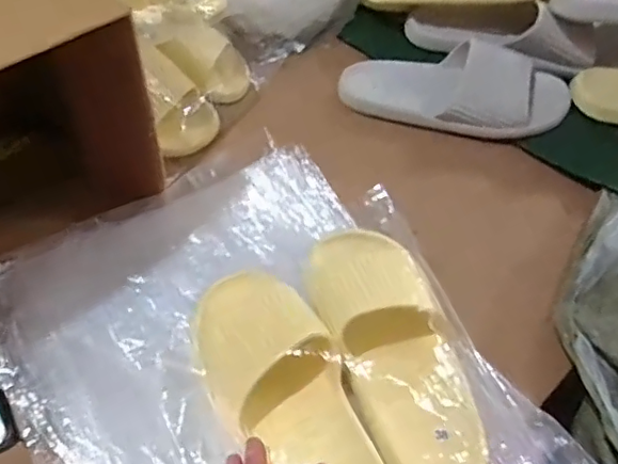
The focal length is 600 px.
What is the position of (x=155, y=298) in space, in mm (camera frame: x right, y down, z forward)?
(-138, 61, 544)

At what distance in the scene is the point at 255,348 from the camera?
0.48m

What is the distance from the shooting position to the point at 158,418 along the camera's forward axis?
46.7cm

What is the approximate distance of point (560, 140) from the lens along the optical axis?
81.9 cm

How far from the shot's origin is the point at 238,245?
0.59 meters

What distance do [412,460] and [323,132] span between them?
0.42 m

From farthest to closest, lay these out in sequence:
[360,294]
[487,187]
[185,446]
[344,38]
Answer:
1. [344,38]
2. [487,187]
3. [360,294]
4. [185,446]

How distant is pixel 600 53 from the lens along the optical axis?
0.88m

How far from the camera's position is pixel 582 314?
0.55 m

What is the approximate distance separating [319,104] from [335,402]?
0.42 metres

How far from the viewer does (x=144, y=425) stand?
46.3cm

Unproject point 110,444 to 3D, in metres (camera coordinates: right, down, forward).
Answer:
(-0.150, 0.162, 0.453)

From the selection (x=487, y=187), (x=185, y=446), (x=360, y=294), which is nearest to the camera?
(x=185, y=446)

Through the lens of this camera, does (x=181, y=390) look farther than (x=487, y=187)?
No

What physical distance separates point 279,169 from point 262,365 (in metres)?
0.23

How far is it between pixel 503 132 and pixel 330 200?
0.824 feet

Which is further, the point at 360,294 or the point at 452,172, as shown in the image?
the point at 452,172

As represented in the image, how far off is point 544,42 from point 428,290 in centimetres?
44.7

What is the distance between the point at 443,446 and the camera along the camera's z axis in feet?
1.53

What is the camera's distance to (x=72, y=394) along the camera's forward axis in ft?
1.54

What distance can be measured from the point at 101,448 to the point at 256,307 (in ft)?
0.52

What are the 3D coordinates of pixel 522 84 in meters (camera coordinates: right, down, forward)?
(0.257, -0.176, 0.724)

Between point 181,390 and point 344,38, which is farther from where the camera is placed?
point 344,38
